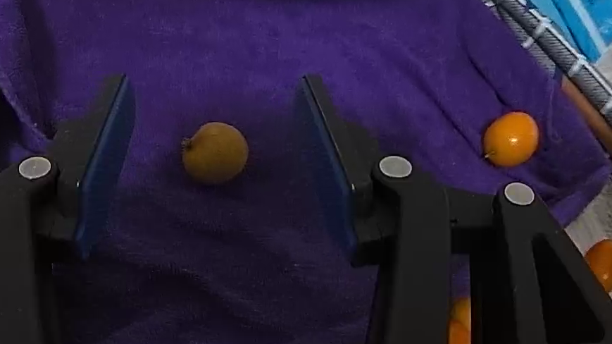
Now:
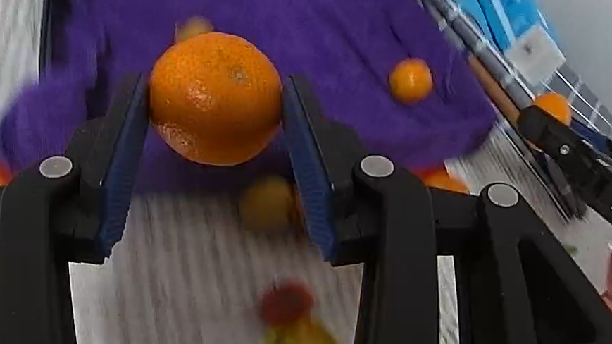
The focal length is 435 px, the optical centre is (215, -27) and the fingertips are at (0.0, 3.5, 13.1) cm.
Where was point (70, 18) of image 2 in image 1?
[17, 132]
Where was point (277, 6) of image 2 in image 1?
[328, 61]
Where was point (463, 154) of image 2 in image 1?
[572, 217]
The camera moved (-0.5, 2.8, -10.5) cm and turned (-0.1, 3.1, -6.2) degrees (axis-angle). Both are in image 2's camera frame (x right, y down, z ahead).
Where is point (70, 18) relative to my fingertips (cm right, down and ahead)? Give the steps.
Match in image 1: (17, 132)
Lens distortion: too large to triangulate
Estimated depth ~ 24.7 cm
Right of the camera ~ -8.7 cm
Down from the camera ~ 2.7 cm
From the fingertips = (right, down, depth) - fingertips = (-8.7, 2.7, 24.7) - (0.0, 3.5, 13.1) = (-8.7, -0.8, 11.6) cm
Would closing now pinch that exact spot? no
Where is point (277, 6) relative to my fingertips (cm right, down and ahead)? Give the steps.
Match in image 1: (328, 61)
Lens distortion: small
Without the rotation = (328, 61) rotated by (0.1, -3.1, 6.2) degrees = (293, 69)
Disparity in y = 69 - 6 = 63 px
Pixels from centre = 69 - (-27) = 96 px
Depth = (focal length * move down - pixels from centre * move ahead) / disparity = (435 * 2.8 - 96 * (-10.5)) / 63 = (1218 - (-1008)) / 63 = 2226 / 63 = 35.3 cm
Right of the camera = (x - centre x) * depth / focal length = (277 - 215) * 35.3 / 435 = 5.0 cm
Down from the camera = (y - centre y) * depth / focal length = (6 - (-27)) * 35.3 / 435 = 2.7 cm
From the fingertips = (right, down, depth) - fingertips = (5.0, 2.7, 35.3) - (0.0, 3.5, 13.1) = (5.0, -0.8, 22.2) cm
Would closing now pinch that exact spot? no
